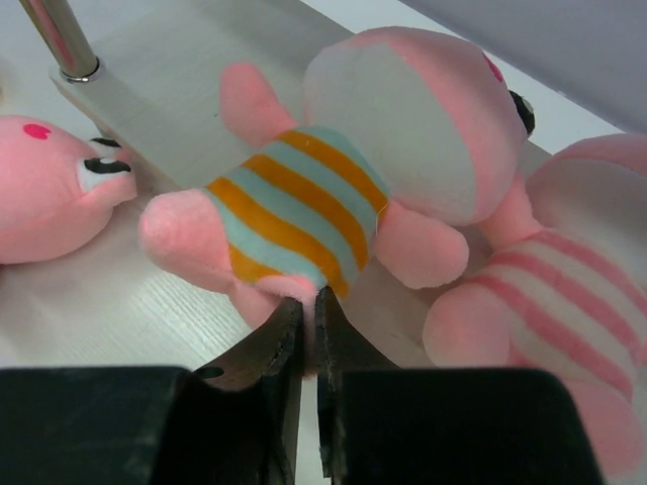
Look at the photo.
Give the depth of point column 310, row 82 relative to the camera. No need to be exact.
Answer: Point column 310, row 82 sits about 7 in away.
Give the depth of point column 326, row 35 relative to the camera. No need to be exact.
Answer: Point column 326, row 35 sits about 13 in away.
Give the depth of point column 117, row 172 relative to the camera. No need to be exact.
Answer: Point column 117, row 172 sits about 10 in away.
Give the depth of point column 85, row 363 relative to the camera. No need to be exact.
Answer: Point column 85, row 363 sits about 10 in away.
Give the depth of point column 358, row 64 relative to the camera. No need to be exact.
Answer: Point column 358, row 64 sits about 7 in away.
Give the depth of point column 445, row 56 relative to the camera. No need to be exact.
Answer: Point column 445, row 56 sits about 6 in away.
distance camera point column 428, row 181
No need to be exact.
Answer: The camera is 6 in from point column 428, row 181.
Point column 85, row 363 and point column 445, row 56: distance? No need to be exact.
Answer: ~11 in
